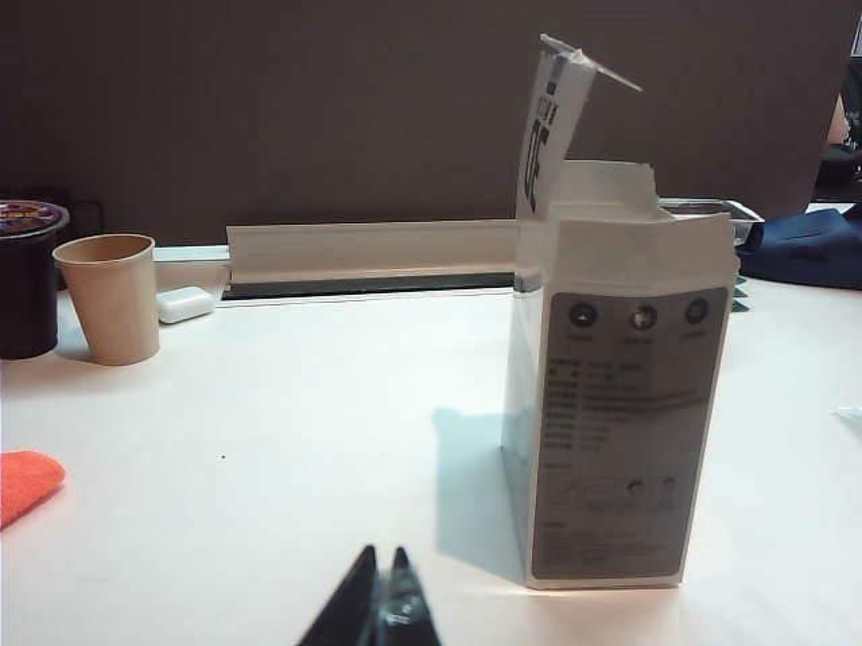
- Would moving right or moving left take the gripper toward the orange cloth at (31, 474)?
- left
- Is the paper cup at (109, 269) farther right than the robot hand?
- no
